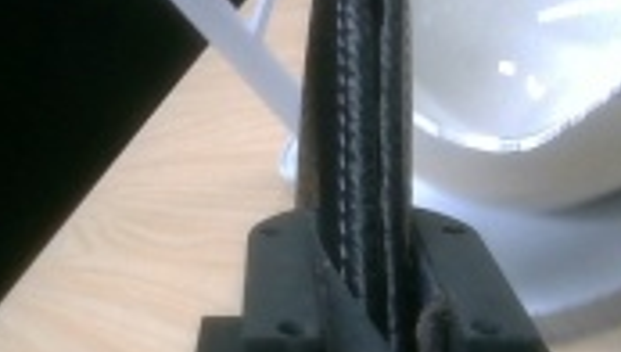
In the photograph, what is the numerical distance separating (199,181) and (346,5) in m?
0.386

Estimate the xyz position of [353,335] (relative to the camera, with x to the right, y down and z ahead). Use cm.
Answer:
(0.5, 1.8, 8.6)

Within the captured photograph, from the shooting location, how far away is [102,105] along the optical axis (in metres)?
1.337

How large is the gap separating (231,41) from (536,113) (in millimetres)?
176

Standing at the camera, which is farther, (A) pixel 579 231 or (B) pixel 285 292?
(A) pixel 579 231

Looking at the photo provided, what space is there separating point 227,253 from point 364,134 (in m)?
0.318

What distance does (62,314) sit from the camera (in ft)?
1.562

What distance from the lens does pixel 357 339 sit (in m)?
0.086

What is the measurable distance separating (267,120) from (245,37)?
0.390ft

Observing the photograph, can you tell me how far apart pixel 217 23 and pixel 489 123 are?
0.170 meters

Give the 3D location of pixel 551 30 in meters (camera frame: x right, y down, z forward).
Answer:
(0.077, -0.046, 0.256)

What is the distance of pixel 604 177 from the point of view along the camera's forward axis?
9.37 inches

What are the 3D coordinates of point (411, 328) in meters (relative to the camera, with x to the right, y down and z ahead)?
(0.011, 0.018, 0.089)

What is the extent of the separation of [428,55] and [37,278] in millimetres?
378

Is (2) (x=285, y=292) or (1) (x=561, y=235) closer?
(2) (x=285, y=292)

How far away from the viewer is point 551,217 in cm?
27.7

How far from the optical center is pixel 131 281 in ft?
1.489

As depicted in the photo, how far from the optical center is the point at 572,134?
22.4cm

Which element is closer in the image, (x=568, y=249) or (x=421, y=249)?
(x=421, y=249)

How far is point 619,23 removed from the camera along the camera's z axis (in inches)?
9.74

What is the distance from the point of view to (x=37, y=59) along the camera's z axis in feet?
4.161
